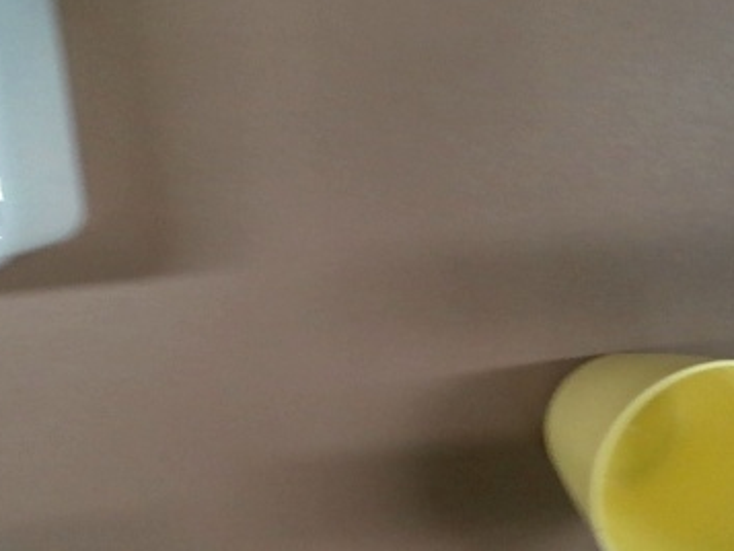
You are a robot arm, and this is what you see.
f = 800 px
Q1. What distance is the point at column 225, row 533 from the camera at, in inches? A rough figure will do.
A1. 12 in

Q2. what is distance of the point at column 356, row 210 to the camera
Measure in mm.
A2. 295 mm

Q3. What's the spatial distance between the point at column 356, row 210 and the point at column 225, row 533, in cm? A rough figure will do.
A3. 13 cm

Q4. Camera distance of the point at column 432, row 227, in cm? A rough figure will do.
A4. 30 cm

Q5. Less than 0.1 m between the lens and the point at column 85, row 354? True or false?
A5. false

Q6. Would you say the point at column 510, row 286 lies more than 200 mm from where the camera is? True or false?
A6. true

